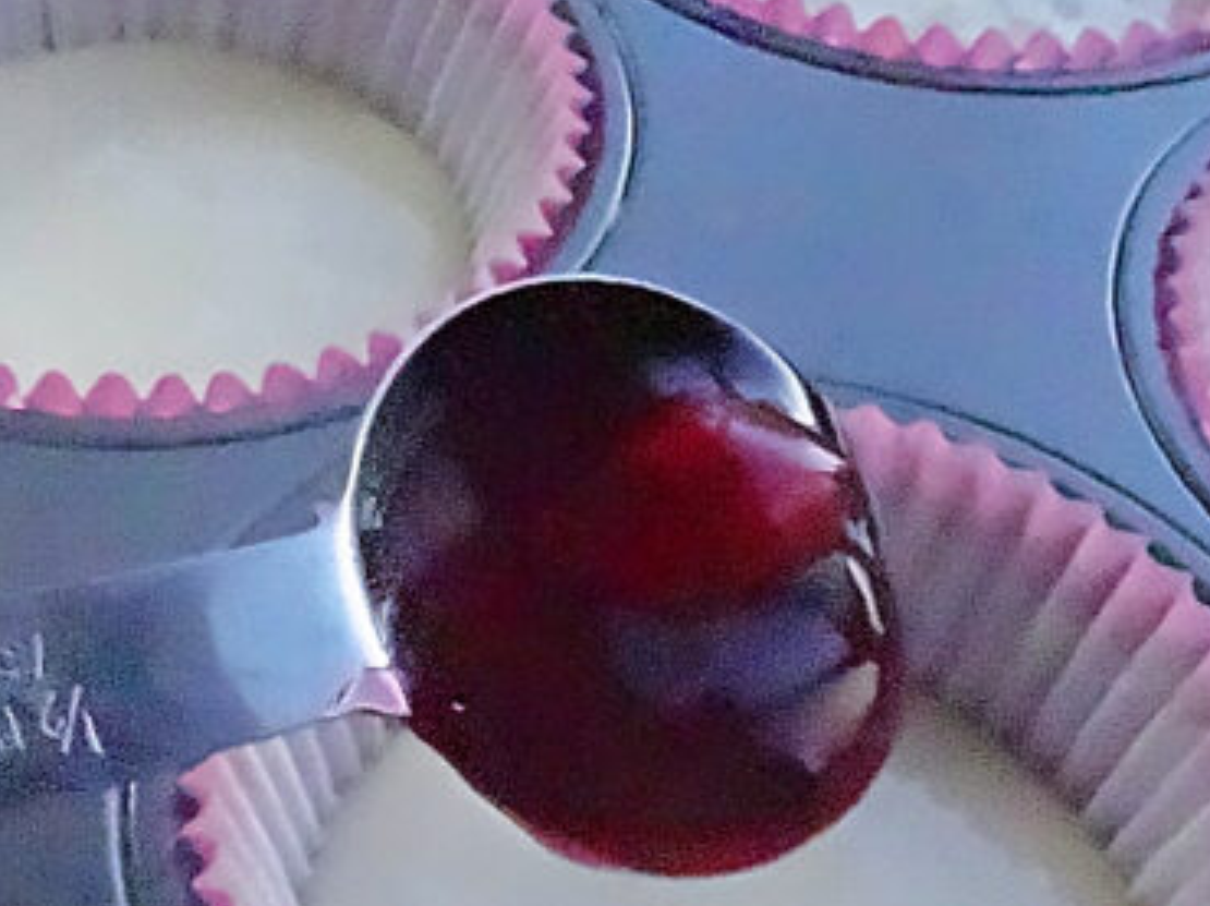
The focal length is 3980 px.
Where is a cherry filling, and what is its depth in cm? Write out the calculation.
Pixel: (639, 590)
Opposite edges: (498, 328), (779, 848)
Size in pixels = sqrt((779 - 498)**2 + (848 - 328)**2) = 591 px
Real size ~ 3.1 cm
Depth = focal length * real size / size in pixels = 3980 * 3.1 / 591 = 20.9 cm
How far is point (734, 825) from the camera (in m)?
0.210
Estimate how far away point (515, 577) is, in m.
0.208
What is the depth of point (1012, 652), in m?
0.244
